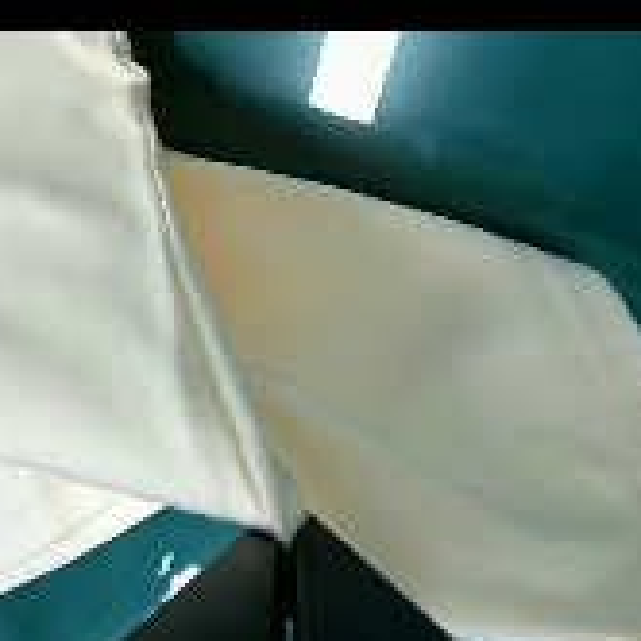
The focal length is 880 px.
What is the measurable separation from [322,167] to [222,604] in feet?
0.596

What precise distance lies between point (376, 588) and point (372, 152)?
0.170 m

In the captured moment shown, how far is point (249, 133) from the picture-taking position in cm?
28.3

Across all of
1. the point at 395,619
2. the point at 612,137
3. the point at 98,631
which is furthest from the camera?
the point at 98,631

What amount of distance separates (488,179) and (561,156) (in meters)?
0.020

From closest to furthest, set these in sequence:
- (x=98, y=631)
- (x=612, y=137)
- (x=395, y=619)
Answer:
(x=395, y=619), (x=612, y=137), (x=98, y=631)

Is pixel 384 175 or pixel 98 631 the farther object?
pixel 98 631

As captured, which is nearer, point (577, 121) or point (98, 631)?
point (577, 121)

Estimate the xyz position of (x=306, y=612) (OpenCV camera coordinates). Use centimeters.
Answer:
(-0.2, 4.1, 12.2)

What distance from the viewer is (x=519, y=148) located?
26.0cm

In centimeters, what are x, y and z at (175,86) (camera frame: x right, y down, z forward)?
(-4.6, -7.4, 28.5)

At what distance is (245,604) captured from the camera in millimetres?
120

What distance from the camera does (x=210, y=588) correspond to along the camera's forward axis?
0.125 meters

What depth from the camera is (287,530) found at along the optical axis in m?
0.151

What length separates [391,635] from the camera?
0.114 metres

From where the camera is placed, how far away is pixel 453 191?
270 millimetres

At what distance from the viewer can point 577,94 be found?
0.825 feet

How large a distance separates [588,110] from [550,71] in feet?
0.048

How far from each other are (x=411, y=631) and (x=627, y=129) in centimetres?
17.7

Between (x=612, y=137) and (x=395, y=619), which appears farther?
(x=612, y=137)

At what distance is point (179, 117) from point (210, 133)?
0.012m

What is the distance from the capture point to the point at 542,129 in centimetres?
25.7

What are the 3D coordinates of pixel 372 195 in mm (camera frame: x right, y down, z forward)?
(16, -38, 277)
